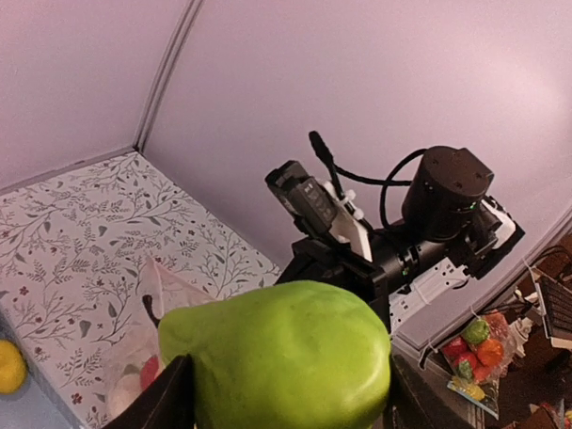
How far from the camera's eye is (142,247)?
2.016 ft

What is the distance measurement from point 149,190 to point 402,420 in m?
0.785

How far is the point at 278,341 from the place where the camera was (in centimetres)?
7.3

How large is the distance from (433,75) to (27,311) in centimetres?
85.6

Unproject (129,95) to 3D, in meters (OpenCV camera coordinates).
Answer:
(-0.408, -0.309, 0.729)

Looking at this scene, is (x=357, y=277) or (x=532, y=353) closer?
(x=357, y=277)

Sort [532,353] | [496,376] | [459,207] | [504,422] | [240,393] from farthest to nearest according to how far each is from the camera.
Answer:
[532,353] → [504,422] → [496,376] → [459,207] → [240,393]

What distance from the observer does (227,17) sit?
0.679 meters

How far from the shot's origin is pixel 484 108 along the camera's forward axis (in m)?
0.551

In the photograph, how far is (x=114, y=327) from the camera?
455 mm

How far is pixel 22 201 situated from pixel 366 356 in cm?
71.6

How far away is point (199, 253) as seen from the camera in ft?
2.264

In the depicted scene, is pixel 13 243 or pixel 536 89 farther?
pixel 536 89

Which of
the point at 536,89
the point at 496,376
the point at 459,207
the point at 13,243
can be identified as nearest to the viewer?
the point at 459,207

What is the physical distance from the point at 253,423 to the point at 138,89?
869mm

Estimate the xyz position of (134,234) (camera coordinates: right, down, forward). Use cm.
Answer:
(-32.0, 4.3, 62.5)

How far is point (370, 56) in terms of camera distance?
23.70 inches

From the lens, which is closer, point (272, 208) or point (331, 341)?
point (331, 341)

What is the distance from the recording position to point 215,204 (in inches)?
34.10

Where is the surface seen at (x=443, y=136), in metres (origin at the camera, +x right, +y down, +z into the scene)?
(0.330, -0.162, 0.603)

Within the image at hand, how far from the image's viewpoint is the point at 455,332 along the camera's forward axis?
2.427 ft

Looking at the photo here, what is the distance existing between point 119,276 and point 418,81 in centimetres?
70.1

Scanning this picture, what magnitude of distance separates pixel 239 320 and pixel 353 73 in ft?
2.150
